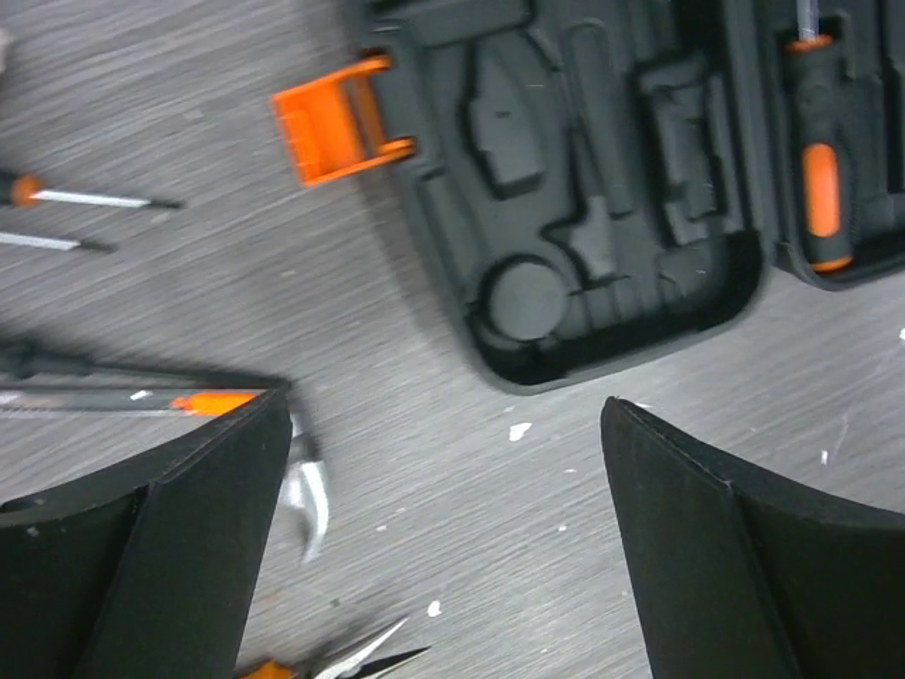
Query: In a sideways sweep starting at the far left edge of the camera view, does the gripper line up with the orange-and-black screwdriver at column 815, row 57 before or after its current spot?
Result: after
Query: To drag the large screwdriver at column 20, row 190 toward the centre of the photo, which way should it be pulled, right or left?
Result: right
Query: Left or right: which direction should I push the large screwdriver at column 20, row 190 to widen its gap from the photo's centre line?
Result: left
Query: Suppose a robot drags the orange-and-black screwdriver at column 815, row 57 a little to the left. Relative to the image, is that away from the centre or toward the centre?
Result: toward the centre
